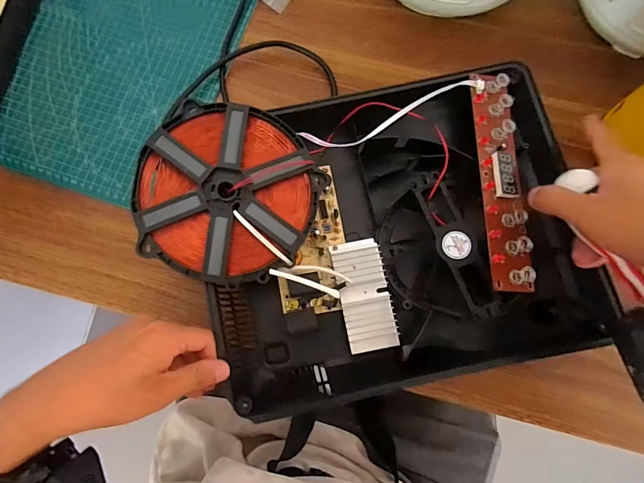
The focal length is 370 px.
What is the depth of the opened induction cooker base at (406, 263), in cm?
35.2
